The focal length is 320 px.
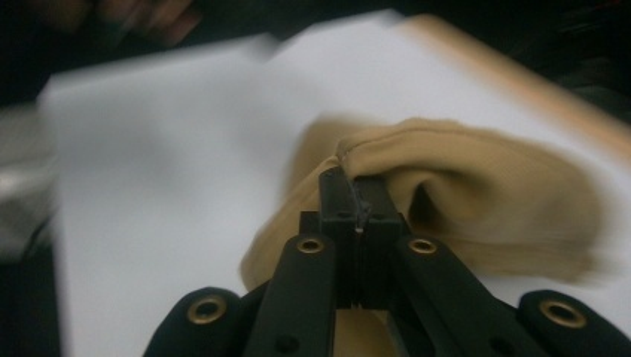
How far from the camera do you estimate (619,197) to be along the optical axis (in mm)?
302

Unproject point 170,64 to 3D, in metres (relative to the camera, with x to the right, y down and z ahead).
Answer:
(-0.188, -0.148, 0.419)

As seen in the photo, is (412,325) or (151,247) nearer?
(412,325)

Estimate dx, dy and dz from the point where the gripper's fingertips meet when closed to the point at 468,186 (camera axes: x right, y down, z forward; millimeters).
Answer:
(41, -4, -8)

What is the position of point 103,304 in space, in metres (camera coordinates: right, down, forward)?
(-0.144, 0.086, 0.219)

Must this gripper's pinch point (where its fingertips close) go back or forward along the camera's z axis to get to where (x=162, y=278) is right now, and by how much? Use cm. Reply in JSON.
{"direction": "forward", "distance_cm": 11.9}

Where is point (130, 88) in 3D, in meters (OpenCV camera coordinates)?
(-0.219, -0.106, 0.382)

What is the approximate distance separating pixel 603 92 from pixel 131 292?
209.8cm

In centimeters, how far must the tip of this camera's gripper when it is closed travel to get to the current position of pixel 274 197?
17.7

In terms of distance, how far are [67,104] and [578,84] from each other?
6.831ft

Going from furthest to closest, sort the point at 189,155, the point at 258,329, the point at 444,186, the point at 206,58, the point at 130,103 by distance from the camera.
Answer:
1. the point at 206,58
2. the point at 130,103
3. the point at 189,155
4. the point at 444,186
5. the point at 258,329

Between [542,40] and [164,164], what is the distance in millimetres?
1497

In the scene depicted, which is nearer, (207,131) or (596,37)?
(207,131)

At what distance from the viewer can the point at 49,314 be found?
0.26 metres

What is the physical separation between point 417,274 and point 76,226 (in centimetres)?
28.8

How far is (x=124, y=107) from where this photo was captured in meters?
0.36

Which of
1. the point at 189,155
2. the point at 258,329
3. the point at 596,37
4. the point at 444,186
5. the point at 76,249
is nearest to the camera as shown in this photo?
the point at 258,329

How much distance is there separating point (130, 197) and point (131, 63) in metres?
0.25

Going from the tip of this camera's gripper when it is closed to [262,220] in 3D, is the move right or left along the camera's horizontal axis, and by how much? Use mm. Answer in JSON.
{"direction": "left", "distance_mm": 52}

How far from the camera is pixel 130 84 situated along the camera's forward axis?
1.273 ft

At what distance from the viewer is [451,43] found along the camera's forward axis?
0.54 metres

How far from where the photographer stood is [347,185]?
0.319 feet

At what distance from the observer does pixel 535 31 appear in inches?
48.17

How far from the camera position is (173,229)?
0.26 metres

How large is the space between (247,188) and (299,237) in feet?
0.73

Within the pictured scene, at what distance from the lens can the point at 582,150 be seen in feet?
1.13

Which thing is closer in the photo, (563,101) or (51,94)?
(51,94)
